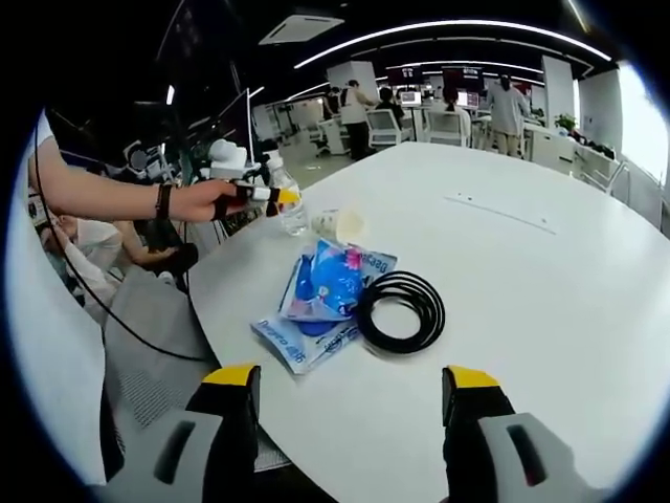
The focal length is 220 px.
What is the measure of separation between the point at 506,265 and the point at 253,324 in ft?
1.31

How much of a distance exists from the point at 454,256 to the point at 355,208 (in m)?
0.28

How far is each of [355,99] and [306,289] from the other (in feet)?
11.18

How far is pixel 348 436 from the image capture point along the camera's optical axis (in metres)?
0.17

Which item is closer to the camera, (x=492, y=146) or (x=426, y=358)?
(x=426, y=358)

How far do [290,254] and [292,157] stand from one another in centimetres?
470.2

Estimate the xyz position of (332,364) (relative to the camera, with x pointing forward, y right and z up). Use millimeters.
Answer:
(245, -16, -121)

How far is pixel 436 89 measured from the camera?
8.207 ft

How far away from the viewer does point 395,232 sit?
0.42 metres

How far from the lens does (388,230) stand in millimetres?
432

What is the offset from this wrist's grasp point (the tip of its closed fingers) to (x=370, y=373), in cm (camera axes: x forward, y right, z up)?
(10.0, 1.6, -7.0)

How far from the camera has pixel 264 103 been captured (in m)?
4.02

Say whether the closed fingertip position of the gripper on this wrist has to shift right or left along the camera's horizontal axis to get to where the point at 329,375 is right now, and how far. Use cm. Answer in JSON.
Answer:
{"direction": "left", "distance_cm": 3.1}

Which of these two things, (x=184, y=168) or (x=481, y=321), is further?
(x=184, y=168)

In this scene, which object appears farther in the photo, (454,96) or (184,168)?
(454,96)

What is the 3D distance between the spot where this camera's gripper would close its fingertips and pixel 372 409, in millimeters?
120

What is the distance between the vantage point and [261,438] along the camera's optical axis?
0.589 ft

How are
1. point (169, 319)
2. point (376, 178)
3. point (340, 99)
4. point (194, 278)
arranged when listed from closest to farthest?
point (169, 319), point (194, 278), point (376, 178), point (340, 99)

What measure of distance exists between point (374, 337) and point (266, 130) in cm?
551.2

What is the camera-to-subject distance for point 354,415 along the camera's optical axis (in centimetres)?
19.3

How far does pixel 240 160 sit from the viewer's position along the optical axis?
336 mm

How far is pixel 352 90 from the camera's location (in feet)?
8.44

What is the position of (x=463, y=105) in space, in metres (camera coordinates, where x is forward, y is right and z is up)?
(2.273, 1.710, 2.302)

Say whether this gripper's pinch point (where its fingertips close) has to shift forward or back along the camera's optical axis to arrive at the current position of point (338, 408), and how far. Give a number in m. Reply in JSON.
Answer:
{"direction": "forward", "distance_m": 0.075}

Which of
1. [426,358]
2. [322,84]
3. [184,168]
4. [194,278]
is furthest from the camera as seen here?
[322,84]

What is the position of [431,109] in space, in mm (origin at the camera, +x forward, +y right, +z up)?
(1965, 993, 1777)

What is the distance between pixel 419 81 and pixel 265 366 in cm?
394.9
